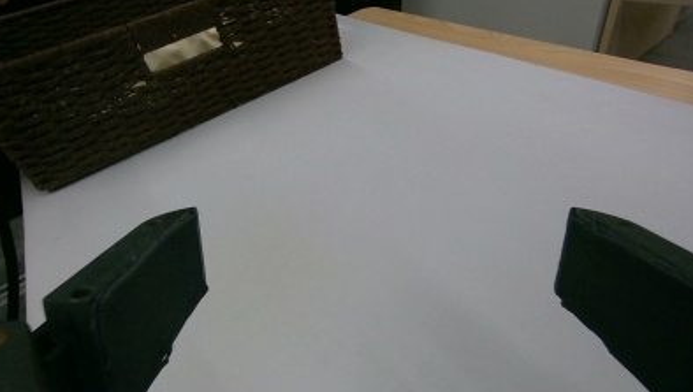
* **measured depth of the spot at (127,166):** 383 mm
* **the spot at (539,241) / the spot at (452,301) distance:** 69 mm
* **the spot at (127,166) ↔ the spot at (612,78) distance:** 498 mm
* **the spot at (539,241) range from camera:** 234 mm
